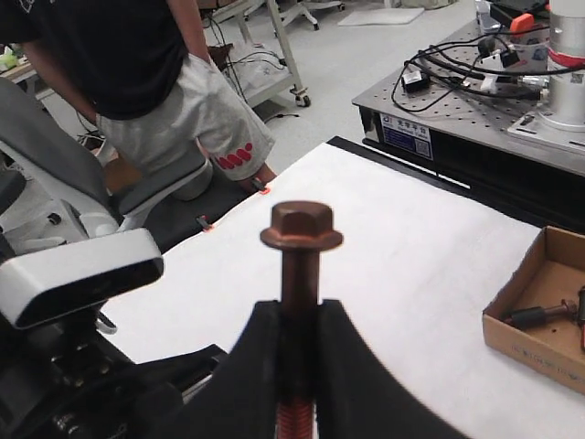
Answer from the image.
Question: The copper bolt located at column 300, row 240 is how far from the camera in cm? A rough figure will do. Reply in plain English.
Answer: I'd estimate 10 cm.

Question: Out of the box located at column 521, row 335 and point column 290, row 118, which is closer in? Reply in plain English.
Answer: I'd say the box located at column 521, row 335.

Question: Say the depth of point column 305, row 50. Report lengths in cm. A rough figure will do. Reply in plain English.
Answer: About 284 cm from the camera.

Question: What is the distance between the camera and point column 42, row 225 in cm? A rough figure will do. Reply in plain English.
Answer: That's 225 cm.

